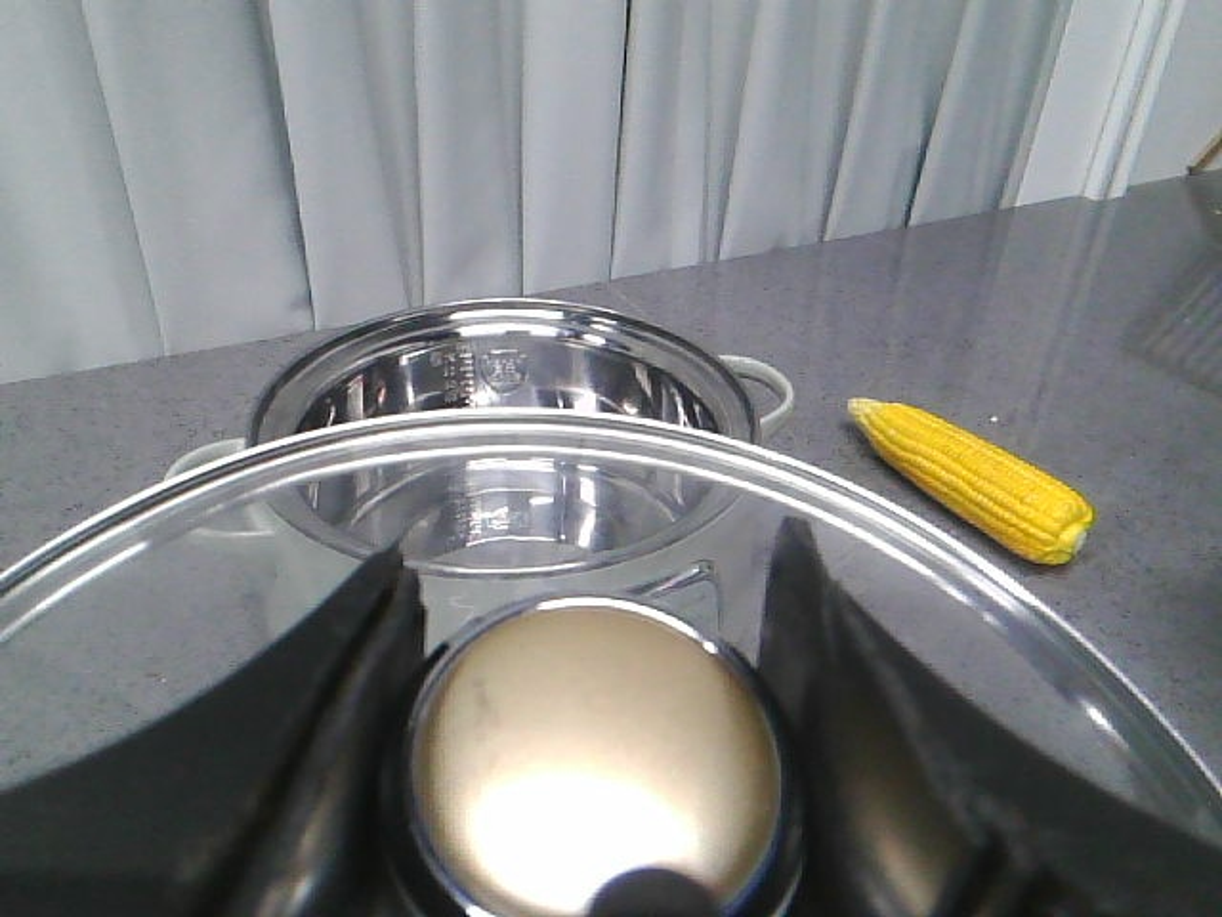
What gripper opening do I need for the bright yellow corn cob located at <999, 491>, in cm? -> 4.7
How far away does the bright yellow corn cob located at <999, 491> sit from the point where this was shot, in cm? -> 56.2
